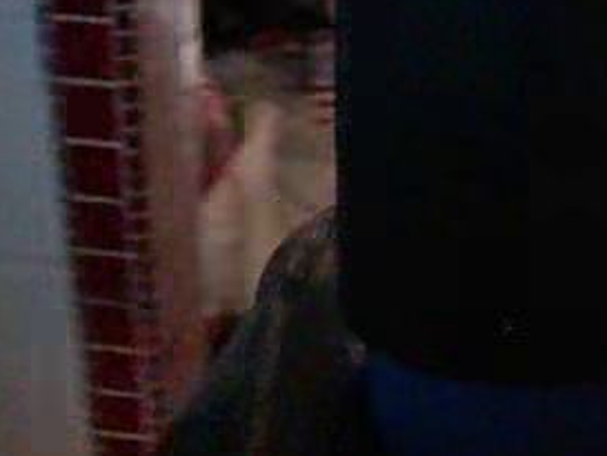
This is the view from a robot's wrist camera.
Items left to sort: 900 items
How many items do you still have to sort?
900 items.

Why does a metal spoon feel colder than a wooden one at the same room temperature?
Metal conducts heat away from your skin faster than wood does.

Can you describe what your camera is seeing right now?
It's a dim, blurry view with a pale surface and a band of tiles on the left, an unclear beige area in the middle, and a large dark shape filling the right side.

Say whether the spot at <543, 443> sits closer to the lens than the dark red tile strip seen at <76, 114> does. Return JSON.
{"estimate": true}

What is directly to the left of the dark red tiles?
A pale, whitish-grey surface is next to them on the left.

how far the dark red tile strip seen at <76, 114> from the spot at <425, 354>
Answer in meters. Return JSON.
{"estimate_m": 0.669}

